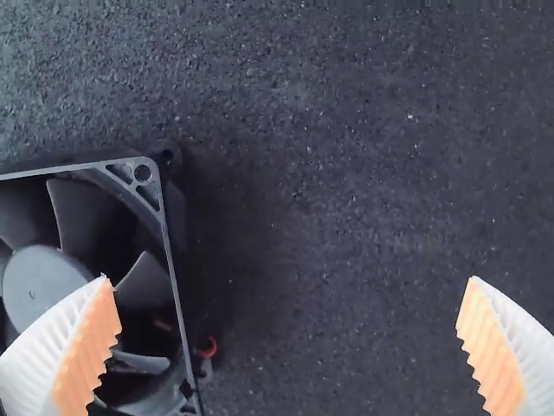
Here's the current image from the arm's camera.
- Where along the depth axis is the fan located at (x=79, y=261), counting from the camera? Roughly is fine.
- about 13 centimeters
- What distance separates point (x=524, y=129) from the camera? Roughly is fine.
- about 15 centimeters
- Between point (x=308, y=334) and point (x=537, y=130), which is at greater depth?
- point (x=308, y=334)
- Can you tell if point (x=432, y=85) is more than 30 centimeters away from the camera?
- nope
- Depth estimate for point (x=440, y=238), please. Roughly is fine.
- about 16 centimeters
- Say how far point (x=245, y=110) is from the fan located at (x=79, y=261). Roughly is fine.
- about 7 centimeters
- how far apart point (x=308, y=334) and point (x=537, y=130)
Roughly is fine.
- about 11 centimeters
